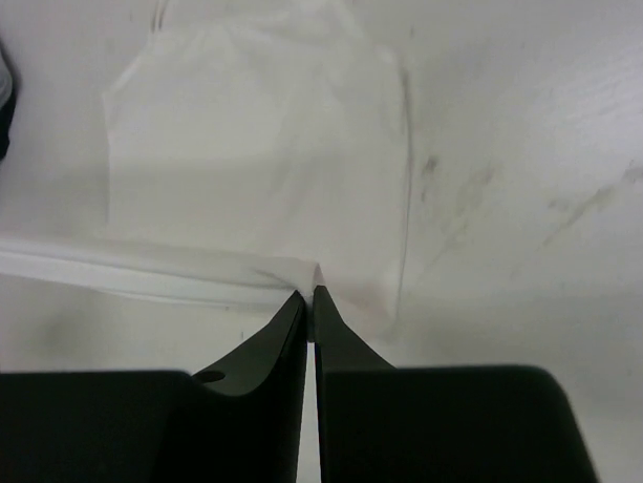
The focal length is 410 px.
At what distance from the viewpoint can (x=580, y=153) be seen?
19.6 centimetres

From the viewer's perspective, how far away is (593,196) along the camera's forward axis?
194mm

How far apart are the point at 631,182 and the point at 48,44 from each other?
23.04 inches

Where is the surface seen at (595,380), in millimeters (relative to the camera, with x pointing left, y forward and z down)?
(-134, 198, 68)

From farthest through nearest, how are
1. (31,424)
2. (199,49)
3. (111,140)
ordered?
1. (111,140)
2. (199,49)
3. (31,424)

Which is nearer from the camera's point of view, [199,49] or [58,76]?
[199,49]

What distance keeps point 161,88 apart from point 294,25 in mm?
152

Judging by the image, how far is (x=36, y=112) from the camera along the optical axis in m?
0.509

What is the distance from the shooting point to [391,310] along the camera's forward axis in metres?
0.257

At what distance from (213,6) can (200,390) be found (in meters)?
0.358

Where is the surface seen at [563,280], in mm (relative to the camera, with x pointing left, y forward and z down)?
(-121, 203, 20)

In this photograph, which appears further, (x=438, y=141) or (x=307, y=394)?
(x=438, y=141)

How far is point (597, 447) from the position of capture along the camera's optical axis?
0.199m

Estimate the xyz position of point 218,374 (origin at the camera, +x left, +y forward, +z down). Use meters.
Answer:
(0.019, 0.076, 0.024)

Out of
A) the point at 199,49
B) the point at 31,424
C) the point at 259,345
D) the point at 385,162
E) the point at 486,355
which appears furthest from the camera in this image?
the point at 199,49

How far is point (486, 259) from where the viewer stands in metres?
0.223

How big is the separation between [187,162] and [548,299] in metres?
0.291

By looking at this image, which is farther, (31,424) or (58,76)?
(58,76)

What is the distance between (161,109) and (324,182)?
0.191m

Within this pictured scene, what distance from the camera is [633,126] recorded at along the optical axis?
0.184 metres

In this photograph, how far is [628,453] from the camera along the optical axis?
19.2cm

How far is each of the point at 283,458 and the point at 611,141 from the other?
0.659 feet

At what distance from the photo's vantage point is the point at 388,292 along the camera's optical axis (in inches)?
10.12
